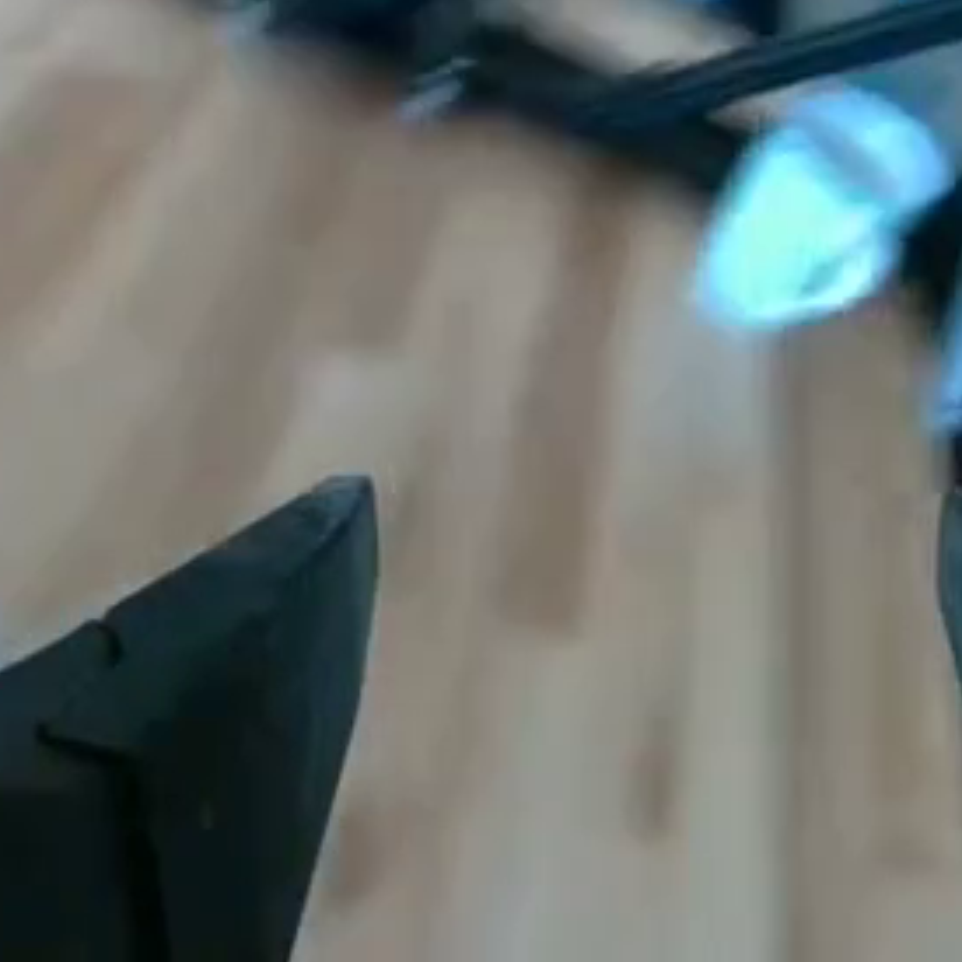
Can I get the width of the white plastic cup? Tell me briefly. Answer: My estimate is 9.1 cm.
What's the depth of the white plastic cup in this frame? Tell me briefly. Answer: 56.3 cm.
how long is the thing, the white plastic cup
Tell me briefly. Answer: 13.7 cm.
